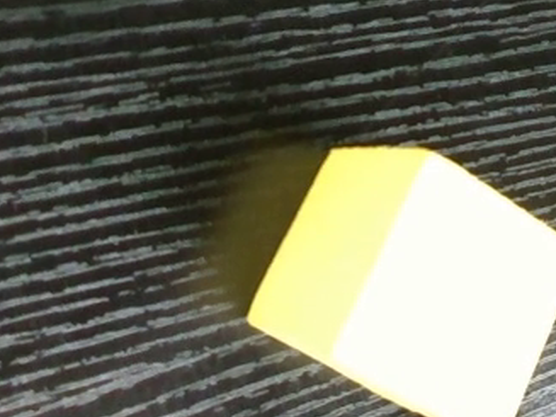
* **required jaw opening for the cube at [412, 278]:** 5.0 centimetres.
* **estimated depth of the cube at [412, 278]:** 16.0 centimetres.
